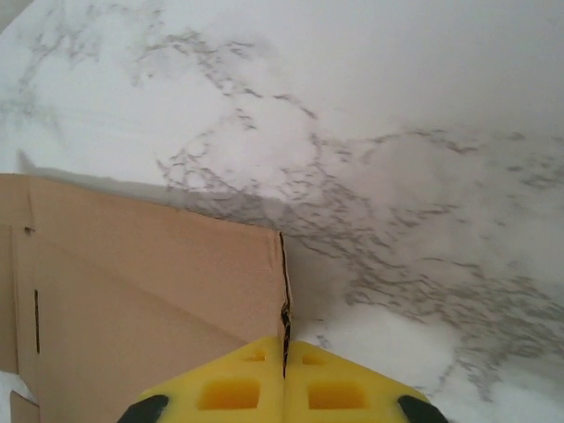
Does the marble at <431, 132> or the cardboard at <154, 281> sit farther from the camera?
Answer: The cardboard is the more distant one.
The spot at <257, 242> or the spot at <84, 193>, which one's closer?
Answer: That's the spot at <257, 242>.
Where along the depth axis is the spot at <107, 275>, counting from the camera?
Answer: Its depth is about 22 centimeters.
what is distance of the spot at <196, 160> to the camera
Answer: Maybe 16 centimeters.
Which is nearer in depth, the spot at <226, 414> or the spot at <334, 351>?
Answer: The spot at <226, 414>, by the look of it.
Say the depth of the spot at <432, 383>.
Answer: 10 centimeters or so.
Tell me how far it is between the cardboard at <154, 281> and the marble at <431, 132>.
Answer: That's roughly 15 centimeters.
